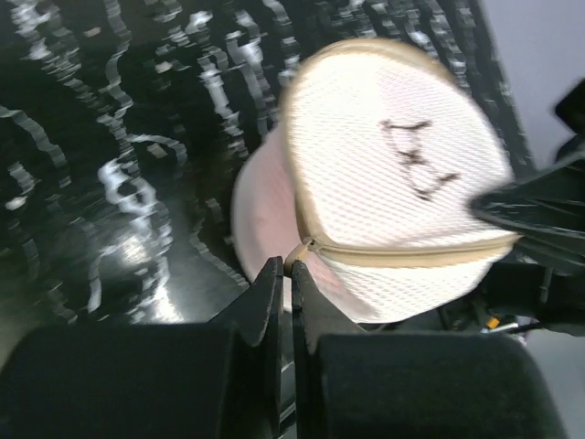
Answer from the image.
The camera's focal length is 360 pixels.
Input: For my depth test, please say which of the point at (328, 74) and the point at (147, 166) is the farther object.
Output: The point at (147, 166) is further.
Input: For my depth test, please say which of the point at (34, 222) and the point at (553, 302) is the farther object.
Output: The point at (553, 302) is further.
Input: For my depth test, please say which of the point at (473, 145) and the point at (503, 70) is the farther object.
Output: The point at (503, 70) is further.
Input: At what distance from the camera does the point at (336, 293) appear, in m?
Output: Approximately 0.181 metres.
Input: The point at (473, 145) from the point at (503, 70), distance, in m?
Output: ~0.413 metres
